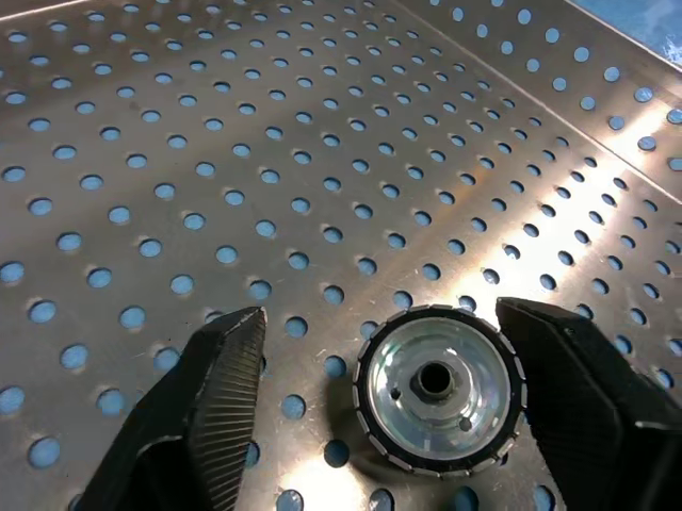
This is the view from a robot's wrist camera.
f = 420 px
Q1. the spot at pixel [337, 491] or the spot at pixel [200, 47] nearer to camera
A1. spot at pixel [337, 491]

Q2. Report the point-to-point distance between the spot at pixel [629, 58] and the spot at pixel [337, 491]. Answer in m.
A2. 0.246

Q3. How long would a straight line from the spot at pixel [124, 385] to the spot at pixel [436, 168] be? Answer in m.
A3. 0.151

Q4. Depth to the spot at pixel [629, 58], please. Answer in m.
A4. 0.215

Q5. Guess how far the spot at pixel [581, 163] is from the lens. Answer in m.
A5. 0.211

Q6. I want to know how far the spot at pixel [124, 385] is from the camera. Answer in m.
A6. 0.122

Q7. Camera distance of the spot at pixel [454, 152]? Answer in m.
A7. 0.201

